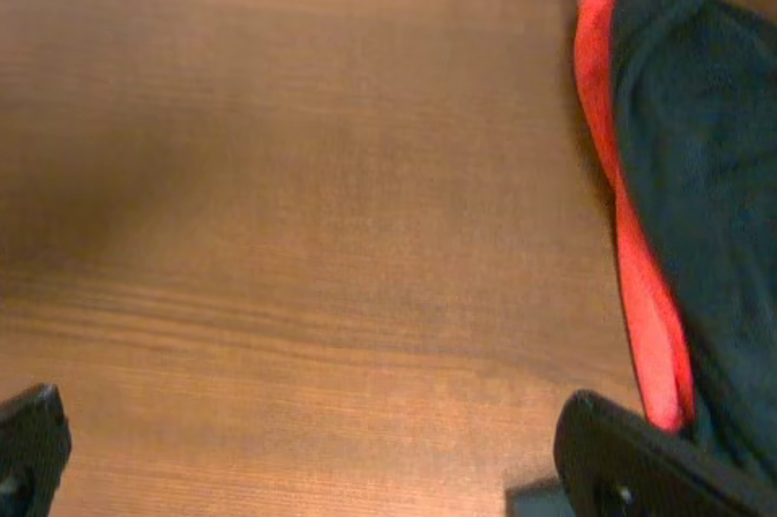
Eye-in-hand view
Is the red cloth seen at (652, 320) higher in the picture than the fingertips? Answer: yes
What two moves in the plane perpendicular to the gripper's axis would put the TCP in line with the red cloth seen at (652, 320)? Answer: right by 0.213 m, then down by 0.120 m
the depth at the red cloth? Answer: 0.328 m
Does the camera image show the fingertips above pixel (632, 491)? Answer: yes
